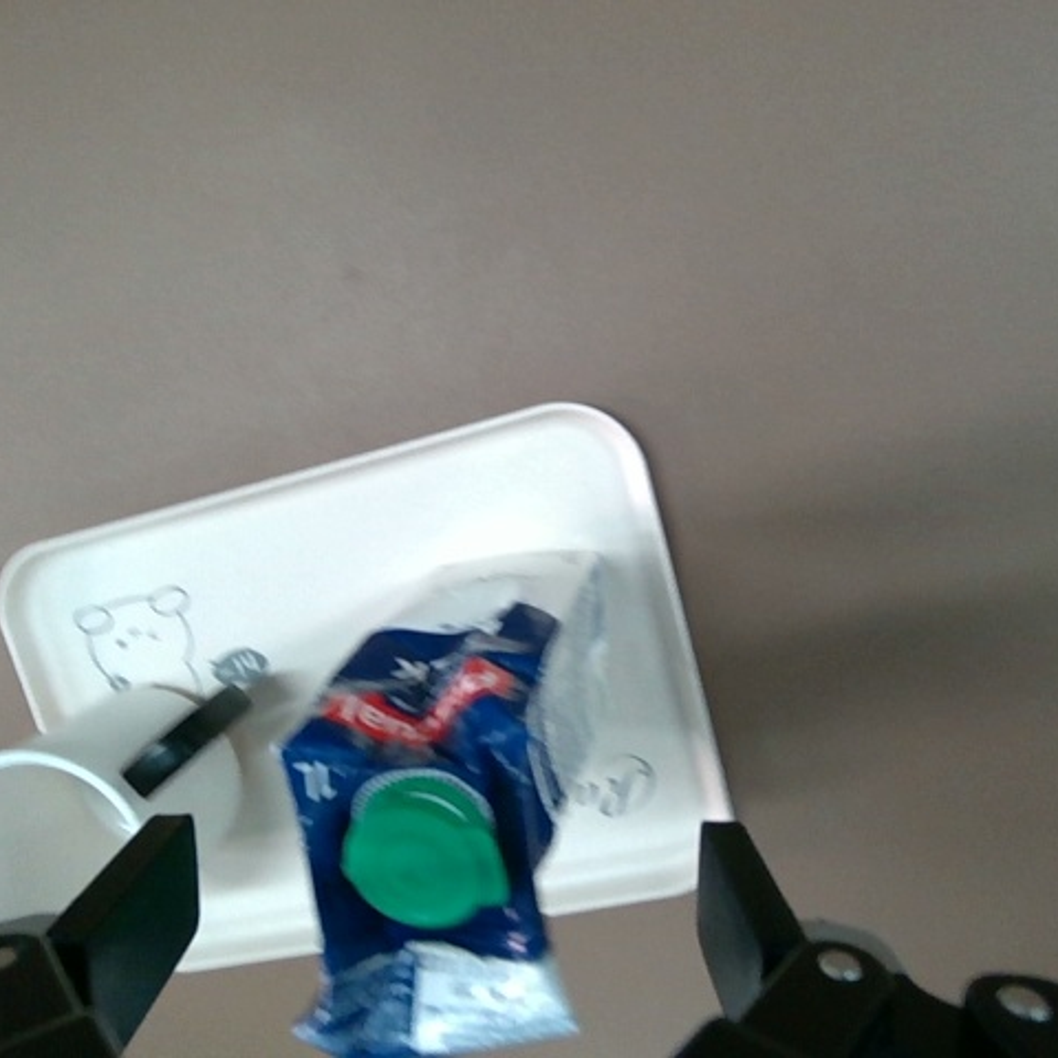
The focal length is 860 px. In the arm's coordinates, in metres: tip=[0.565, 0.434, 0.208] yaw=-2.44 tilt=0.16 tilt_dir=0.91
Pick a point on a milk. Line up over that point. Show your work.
Milk: at (441, 860)
Going straight down, the gripper lands at: (468, 813)
Offset right in the image ~ -0.005 m
Offset up in the image ~ -0.010 m
Image right, in the arm's axes = (cos(yaw), sin(yaw)) = (cos(-2.44), sin(-2.44)) = (-0.764, -0.645)
Image up, in the arm's axes = (-sin(yaw), cos(yaw)) = (0.645, -0.764)
Move = offset right * image right + offset up * image up = -0.005 * (-0.764, -0.645) + (-0.010) * (0.645, -0.764) = (-0.003, 0.011) m
Goal = tip + move = (0.565, 0.434) + (-0.003, 0.011) = (0.562, 0.445) m
Distance to move = sqrt((-0.003)**2 + 0.011**2) = 0.011 m
Lined up to begin with (within 0.02 m)? 0.011 < 0.02, so yes
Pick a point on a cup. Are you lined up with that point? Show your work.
Cup: at (12, 838)
Going straight down, the gripper lands at: (468, 813)
Offset right in the image ~ -0.228 m
Offset up in the image ~ -0.098 m
Image right, in the arm's axes = (cos(yaw), sin(yaw)) = (cos(-2.44), sin(-2.44)) = (-0.764, -0.645)
Image up, in the arm's axes = (-sin(yaw), cos(yaw)) = (0.645, -0.764)
Move = offset right * image right + offset up * image up = -0.228 * (-0.764, -0.645) + (-0.098) * (0.645, -0.764) = (0.111, 0.222) m
Goal = tip + move = (0.565, 0.434) + (0.111, 0.222) = (0.676, 0.656) m
Distance to move = sqrt(0.111**2 + 0.222**2) = 0.248 m
Lined up (within 0.02 m)? 0.248 >= 0.02, so no
